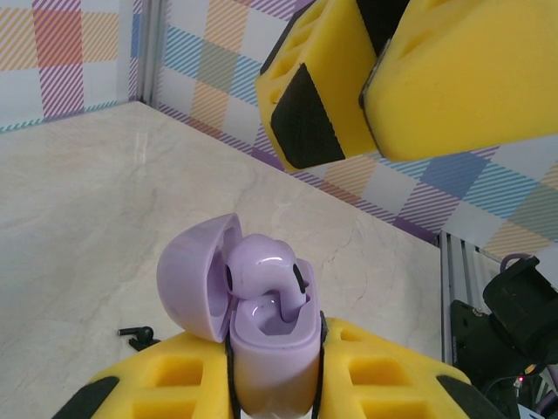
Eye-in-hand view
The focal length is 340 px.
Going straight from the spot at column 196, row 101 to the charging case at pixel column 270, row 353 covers 81 cm.
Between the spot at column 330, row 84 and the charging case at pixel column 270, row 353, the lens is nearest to the charging case at pixel column 270, row 353.
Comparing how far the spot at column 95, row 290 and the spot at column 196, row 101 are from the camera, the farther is the spot at column 196, row 101.
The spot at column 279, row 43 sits 12 cm from the camera.
